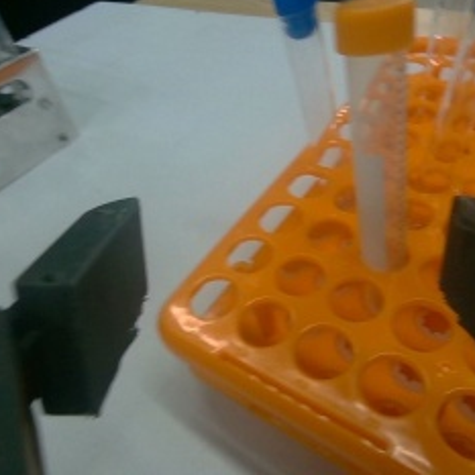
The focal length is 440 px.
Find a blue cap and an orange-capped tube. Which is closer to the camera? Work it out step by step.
Blue cap: pixel (300, 23), depth: about 15.8 cm
Orange-capped tube: pixel (372, 17), depth: about 10.8 cm
Depths: 10.8 < 15.8
Closer to the camera: orange-capped tube
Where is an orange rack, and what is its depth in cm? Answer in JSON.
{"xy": [327, 339], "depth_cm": 14.4}
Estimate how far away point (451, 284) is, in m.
0.095
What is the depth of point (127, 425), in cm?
18.3
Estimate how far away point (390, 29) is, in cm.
11.0
